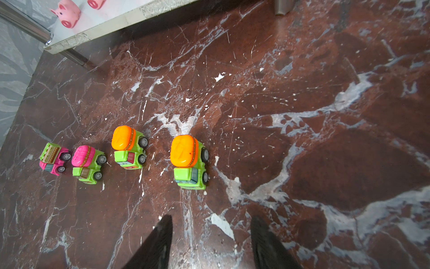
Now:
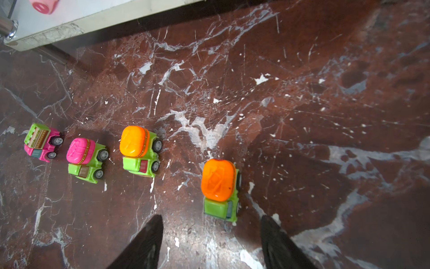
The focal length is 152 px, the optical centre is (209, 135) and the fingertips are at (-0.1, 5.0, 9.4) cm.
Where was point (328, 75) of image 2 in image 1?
[266, 64]
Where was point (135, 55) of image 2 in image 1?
[128, 79]
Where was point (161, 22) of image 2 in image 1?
[146, 52]
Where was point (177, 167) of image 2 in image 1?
[160, 157]
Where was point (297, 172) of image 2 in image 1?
[250, 140]
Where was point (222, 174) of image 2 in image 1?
[183, 143]
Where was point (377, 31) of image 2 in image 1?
[295, 28]
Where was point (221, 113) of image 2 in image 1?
[191, 108]
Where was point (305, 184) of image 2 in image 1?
[256, 148]
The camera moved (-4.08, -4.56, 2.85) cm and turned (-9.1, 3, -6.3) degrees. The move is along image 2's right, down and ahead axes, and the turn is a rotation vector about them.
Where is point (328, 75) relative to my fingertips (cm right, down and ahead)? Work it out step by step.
Same point in image 1: (266, 64)
Lens distortion: small
Corrected for the turn = (266, 64) rotated by (9.1, -3, 6.3) degrees = (271, 41)
Parallax in x = 271 − 328 = -57 px
Pixels from centre = 271 − 209 = 62 px
Depth = (focal length × move right − pixels from centre × move ahead) / parallax = (152 × (-4.08) − 62 × 2.85) / (-57) = (-620.16 − 176.7) / (-57) = -796.86 / (-57) = 14.0 cm
Right of the camera ≈ 11.0 cm
Down from the camera ≈ -5.2 cm
From the fingertips = (right, down, depth) − fingertips = (11.0, -5.2, 14.0) − (-0.1, 5.0, 9.4) = (11.1, -10.2, 4.6) cm
Between the fingers? no
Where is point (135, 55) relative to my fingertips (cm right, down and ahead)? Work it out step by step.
Same point in image 1: (128, 79)
Lens distortion: small
Corrected for the turn = (128, 79) rotated by (9.1, -3, 6.3) degrees = (119, 37)
Parallax in y = 37 − 55 = -18 px
Pixels from centre = 37 − 135 = -98 px
Depth = (focal length × move down − pixels from centre × move ahead) / parallax = (152 × (-4.56) − (-98) × 2.85) / (-18) = (-693.12 − (-279.3)) / (-18) = -413.82 / (-18) = 23.0 cm
Right of the camera ≈ -11.2 cm
Down from the camera ≈ -11.3 cm
From the fingertips = (right, down, depth) − fingertips = (-11.2, -11.3, 23.0) − (-0.1, 5.0, 9.4) = (-11.1, -16.3, 13.6) cm
Between the fingers? no
